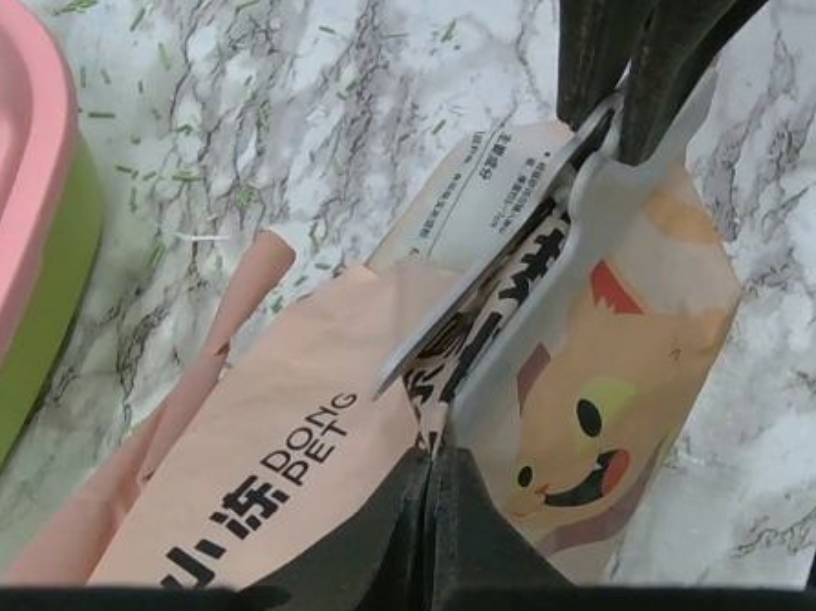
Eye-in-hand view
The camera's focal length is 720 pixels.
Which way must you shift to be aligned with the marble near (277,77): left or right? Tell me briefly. To line up with the marble near (277,77), the gripper must shift left.
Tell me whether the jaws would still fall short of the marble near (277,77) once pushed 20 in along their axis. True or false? false
